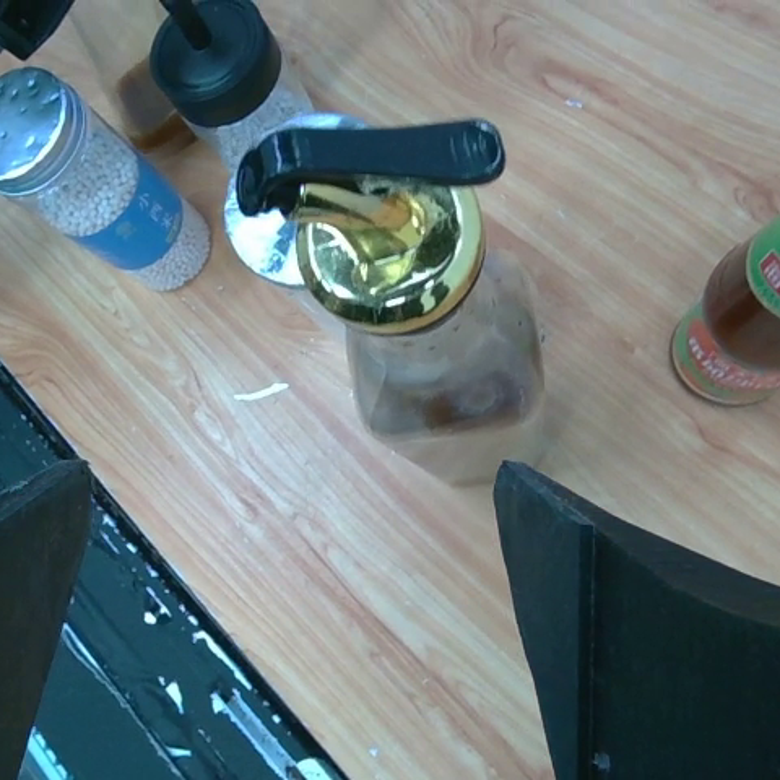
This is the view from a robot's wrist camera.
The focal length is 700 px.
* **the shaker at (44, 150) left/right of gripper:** Left
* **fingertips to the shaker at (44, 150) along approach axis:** 193 mm
